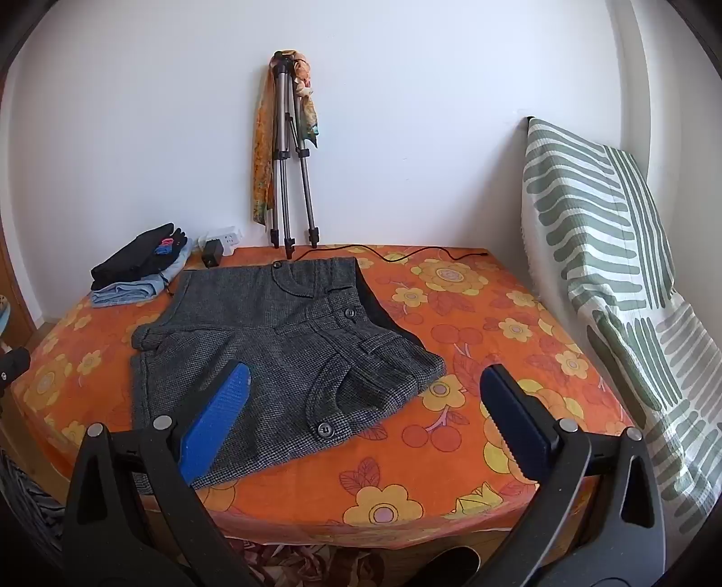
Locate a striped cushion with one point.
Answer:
[609, 253]

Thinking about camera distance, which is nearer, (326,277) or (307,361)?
(307,361)

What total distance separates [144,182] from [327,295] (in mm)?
684

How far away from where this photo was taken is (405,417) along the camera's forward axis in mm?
287

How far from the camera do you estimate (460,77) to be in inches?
20.56

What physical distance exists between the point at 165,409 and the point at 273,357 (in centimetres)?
16.1

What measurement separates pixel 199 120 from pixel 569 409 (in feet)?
3.134

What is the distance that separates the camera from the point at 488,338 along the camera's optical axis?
411 mm

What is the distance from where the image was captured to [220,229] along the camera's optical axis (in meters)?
0.649

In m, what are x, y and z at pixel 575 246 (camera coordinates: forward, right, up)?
(0.458, 0.445, 0.085)

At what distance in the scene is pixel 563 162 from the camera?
49.6 cm

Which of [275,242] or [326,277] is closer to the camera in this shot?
[326,277]

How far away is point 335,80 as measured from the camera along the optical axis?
1.724ft

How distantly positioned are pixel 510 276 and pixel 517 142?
0.374m

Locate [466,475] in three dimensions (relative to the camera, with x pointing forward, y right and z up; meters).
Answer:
(0.218, 0.103, -0.187)

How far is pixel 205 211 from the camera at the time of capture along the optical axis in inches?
26.13

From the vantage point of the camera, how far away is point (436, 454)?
243 millimetres

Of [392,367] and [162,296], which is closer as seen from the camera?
[392,367]
